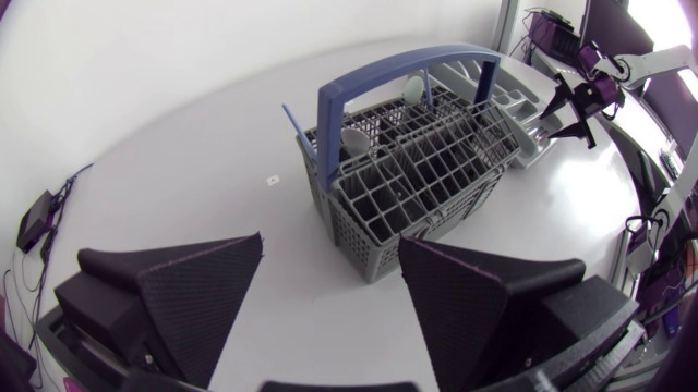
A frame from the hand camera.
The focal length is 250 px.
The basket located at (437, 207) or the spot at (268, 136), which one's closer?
the basket located at (437, 207)

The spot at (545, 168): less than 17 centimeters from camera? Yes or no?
no

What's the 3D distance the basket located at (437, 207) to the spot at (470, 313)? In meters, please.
about 0.150 meters

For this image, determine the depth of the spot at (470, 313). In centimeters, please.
about 4.9 centimeters

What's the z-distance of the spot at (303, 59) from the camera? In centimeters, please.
about 65.5 centimeters

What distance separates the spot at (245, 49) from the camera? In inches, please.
about 21.7 inches

